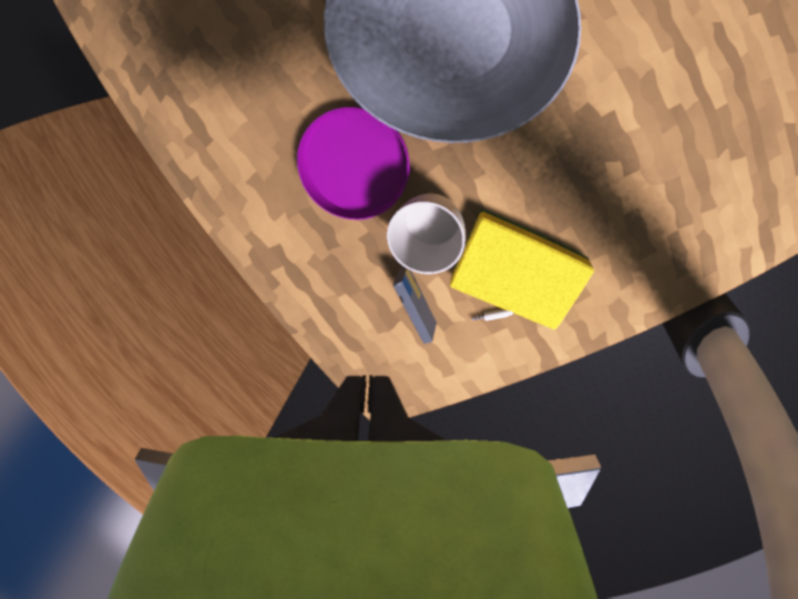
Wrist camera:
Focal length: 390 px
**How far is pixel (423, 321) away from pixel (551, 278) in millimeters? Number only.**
124

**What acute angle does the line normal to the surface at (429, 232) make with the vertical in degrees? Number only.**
0

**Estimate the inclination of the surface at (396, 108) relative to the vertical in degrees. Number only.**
39

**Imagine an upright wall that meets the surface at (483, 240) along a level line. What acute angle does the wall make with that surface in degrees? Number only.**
90

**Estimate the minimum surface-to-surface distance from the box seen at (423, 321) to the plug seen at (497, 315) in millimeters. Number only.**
37

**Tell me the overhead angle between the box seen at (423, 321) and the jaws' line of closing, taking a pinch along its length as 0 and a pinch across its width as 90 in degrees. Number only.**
64

